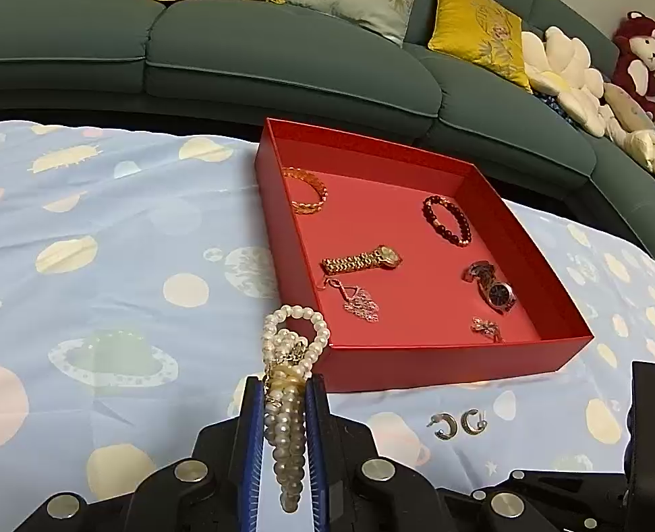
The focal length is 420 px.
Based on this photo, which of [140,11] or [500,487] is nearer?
[500,487]

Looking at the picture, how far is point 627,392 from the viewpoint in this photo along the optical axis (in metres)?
0.34

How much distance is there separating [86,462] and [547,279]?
0.37m

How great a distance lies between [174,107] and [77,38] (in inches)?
10.87

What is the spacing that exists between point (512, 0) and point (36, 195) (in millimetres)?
1852

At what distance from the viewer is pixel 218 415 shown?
202 mm

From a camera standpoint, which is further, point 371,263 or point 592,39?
point 592,39

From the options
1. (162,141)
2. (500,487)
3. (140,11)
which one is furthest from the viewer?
(140,11)

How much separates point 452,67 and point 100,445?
1.25 metres

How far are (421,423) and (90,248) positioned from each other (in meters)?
0.24

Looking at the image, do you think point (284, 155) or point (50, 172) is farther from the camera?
point (284, 155)

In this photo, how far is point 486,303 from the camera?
349mm

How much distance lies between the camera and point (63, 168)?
11.32 inches

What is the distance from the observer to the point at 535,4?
1419mm

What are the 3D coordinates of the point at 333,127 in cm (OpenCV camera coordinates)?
(1.8, -32.9, 95.6)

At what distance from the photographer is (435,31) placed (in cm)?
122.7

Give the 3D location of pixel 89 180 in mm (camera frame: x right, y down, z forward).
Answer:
(-186, -70, 287)

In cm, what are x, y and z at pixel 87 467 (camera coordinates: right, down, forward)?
(-11.0, 9.4, 15.5)

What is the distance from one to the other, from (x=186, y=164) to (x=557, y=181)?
123.6 cm

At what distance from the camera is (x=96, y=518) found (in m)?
0.06

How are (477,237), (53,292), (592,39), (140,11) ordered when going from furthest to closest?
1. (592,39)
2. (140,11)
3. (477,237)
4. (53,292)

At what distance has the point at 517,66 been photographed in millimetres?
1267

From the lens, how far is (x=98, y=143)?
1.082 ft
